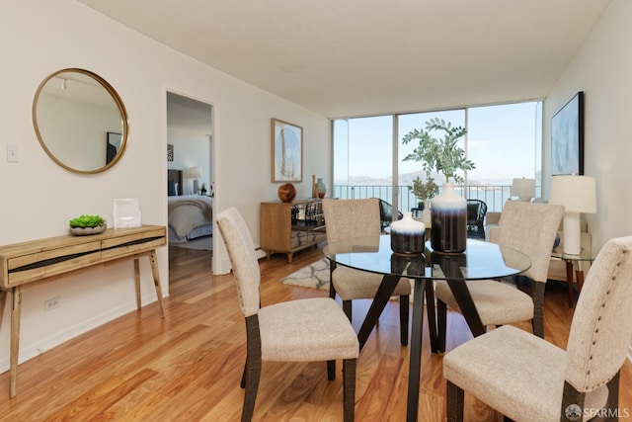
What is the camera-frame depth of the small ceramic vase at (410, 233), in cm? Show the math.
Edges: (407, 211), (407, 255)
Actual span parallel to the image plane ≈ 23.0 cm
Span in pixels = 255 - 211 = 44 px
Focal length ≈ 350 px
Depth = focal length × actual span / span in pixels = 350 × 23.0 / 44 = 183.0 cm
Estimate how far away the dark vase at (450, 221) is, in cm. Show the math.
Edges: (448, 181), (448, 253)
Actual span parallel to the image plane ≈ 38.1 cm
Span in pixels = 253 - 181 = 72 px
Depth = focal length × actual span / span in pixels = 350 × 38.1 / 72 = 185.2 cm
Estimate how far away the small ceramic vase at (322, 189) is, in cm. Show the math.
Edges: (321, 177), (322, 198)
Actual span parallel to the image plane ≈ 35.7 cm
Span in pixels = √((322 - 321)² + (198 - 177)²) = 21 px
Depth = focal length × actual span / span in pixels = 350 × 35.7 / 21 = 595.0 cm
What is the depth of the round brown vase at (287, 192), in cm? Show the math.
Edges: (287, 182), (287, 203)
Actual span parallel to the image plane ≈ 28.2 cm
Span in pixels = 203 - 182 = 21 px
Depth = focal length × actual span / span in pixels = 350 × 28.2 / 21 = 470.0 cm
